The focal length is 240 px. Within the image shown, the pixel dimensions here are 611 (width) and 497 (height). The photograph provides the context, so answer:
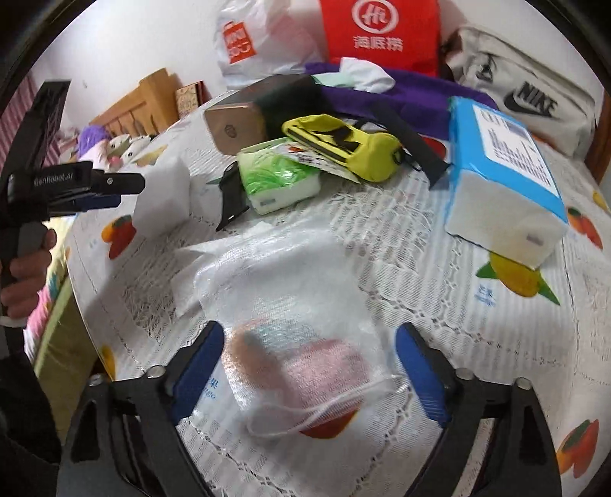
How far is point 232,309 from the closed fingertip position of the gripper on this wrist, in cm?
4.8

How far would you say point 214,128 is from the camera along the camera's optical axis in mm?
218

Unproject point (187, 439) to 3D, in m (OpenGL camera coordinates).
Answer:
(-0.071, -0.103, -0.091)

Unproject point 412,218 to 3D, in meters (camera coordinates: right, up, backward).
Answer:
(0.074, 0.030, -0.157)

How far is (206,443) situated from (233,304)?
8.7 centimetres

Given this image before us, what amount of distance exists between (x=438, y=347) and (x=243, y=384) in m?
0.11

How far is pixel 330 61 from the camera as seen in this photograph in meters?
0.37

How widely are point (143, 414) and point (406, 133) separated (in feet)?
0.86

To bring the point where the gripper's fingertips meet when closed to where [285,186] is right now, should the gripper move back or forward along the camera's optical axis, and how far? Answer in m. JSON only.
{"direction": "forward", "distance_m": 0.031}

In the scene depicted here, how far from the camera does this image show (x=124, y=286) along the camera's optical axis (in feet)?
0.52

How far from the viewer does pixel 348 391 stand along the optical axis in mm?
102

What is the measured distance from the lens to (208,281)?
14.1 cm

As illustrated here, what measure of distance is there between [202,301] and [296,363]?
0.07m

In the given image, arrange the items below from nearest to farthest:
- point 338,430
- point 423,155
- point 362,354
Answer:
point 338,430, point 362,354, point 423,155

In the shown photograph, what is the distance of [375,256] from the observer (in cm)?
14.3

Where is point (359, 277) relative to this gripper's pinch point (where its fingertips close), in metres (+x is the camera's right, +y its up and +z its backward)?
(0.028, 0.026, -0.008)

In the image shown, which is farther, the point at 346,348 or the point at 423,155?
the point at 423,155

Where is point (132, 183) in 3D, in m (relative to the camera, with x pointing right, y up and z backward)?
(-0.150, 0.065, -0.149)

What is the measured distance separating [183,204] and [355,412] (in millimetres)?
200

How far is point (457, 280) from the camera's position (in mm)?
125

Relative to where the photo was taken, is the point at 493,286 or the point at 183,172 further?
the point at 183,172

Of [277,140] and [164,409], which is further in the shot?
[277,140]

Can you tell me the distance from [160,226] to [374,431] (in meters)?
0.22

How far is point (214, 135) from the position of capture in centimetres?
22.7

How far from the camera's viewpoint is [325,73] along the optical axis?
1.033 ft

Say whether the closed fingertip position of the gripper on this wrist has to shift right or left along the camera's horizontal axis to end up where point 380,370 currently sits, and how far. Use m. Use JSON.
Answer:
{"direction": "right", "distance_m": 0.034}

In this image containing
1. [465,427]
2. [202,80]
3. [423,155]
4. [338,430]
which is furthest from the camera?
[202,80]
